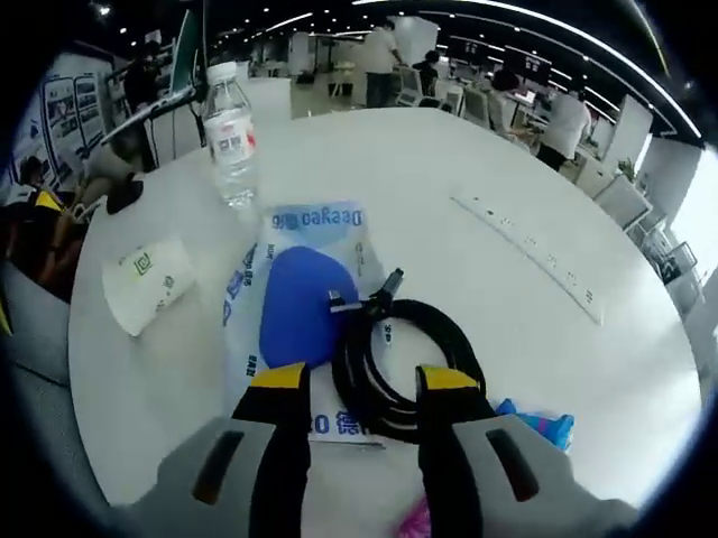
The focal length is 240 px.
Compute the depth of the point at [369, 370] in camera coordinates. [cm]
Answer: 13.9 cm.
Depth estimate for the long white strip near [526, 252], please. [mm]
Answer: 254 mm.
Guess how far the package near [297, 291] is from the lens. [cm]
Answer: 17.5 cm.
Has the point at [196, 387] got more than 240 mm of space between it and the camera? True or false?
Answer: False.
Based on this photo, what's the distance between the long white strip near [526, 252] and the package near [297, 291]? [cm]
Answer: 27.6 cm.
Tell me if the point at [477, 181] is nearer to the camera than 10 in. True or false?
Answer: False.
